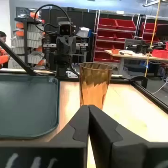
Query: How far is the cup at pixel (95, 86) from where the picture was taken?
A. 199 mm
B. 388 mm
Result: B.
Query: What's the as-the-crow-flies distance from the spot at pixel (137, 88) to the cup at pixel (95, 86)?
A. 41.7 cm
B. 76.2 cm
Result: A.
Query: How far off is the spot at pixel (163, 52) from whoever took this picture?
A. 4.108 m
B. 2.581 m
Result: B.
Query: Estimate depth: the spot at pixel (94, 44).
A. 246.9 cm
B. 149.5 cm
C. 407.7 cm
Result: C.
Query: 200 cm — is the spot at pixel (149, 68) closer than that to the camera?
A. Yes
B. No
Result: B.
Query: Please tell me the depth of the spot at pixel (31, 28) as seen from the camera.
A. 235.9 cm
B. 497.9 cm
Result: A.
